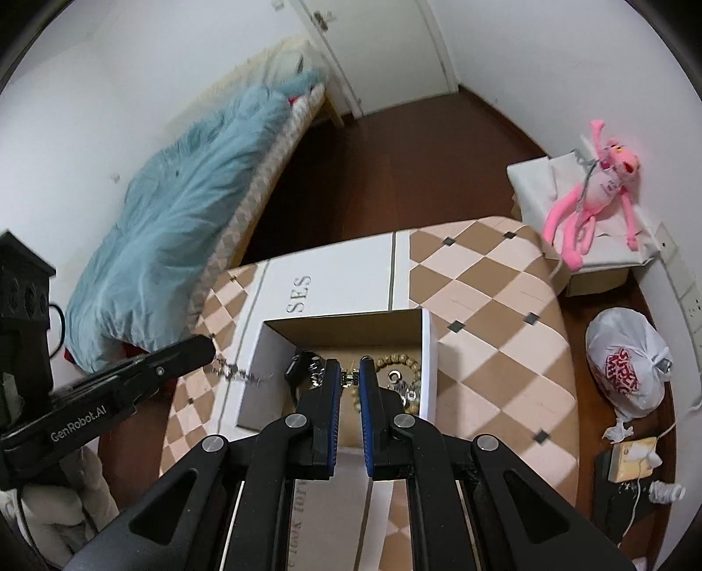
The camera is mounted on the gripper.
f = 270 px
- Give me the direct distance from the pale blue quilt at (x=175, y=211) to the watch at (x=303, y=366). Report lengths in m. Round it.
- approx. 0.53 metres
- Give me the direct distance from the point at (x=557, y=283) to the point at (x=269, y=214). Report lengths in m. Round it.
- approx. 1.51 metres
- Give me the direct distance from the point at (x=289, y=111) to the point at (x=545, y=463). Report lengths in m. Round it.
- approx. 1.49 metres
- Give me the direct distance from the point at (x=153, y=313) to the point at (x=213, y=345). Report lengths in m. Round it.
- approx. 0.39 metres
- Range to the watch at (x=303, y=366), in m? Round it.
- approx. 0.29 metres
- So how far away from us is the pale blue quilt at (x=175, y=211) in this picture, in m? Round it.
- approx. 0.54 metres
